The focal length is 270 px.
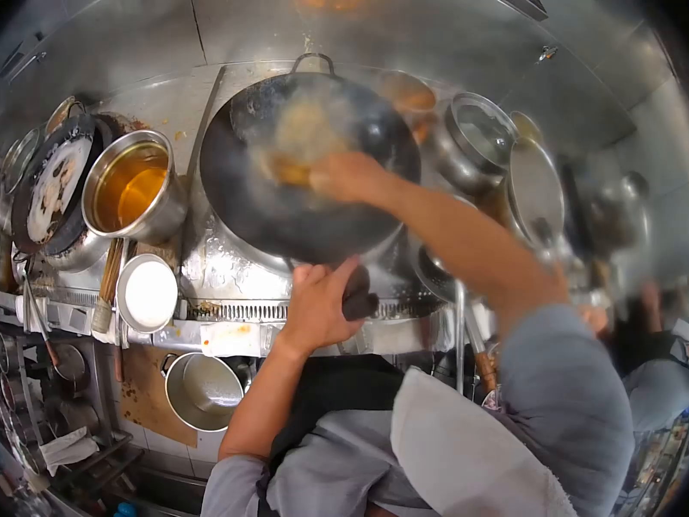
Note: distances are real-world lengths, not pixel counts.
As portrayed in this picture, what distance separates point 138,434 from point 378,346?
163.2 centimetres

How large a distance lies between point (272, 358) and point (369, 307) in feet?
0.537

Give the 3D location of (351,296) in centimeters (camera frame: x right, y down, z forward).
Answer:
(1.0, 5.4, 36.8)

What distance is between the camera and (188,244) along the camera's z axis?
1.973 ft

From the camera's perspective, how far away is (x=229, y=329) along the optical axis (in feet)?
1.751

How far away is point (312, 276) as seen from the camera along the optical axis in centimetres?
38.8

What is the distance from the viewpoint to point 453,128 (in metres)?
0.693

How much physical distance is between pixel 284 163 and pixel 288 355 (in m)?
0.401

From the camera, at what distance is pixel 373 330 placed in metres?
0.595

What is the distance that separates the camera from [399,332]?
0.598 meters

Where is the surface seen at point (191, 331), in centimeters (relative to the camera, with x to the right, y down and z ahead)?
(-34.8, 16.5, 51.7)

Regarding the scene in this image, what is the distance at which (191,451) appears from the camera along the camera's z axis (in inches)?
39.80

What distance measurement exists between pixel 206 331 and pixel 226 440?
284 mm

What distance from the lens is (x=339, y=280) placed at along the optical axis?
364 mm

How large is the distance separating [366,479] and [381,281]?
1.769ft

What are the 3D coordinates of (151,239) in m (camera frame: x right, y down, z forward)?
(-0.443, -0.047, 0.490)

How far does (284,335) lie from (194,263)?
0.386 meters

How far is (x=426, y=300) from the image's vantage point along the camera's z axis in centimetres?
68.2
